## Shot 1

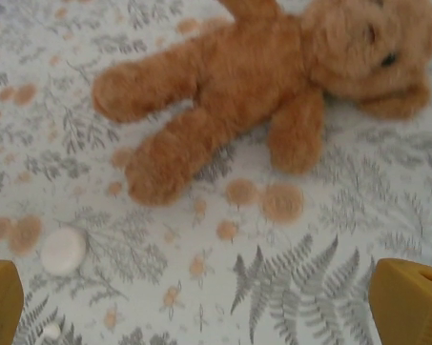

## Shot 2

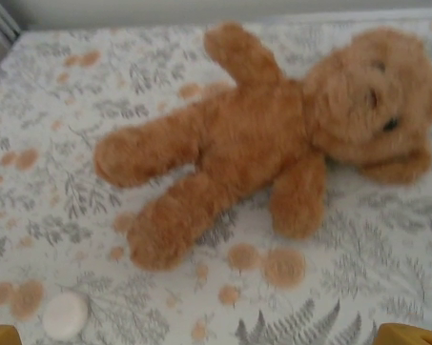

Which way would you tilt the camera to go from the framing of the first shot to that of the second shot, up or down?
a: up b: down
a: up
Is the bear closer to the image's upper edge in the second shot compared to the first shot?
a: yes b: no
b: no
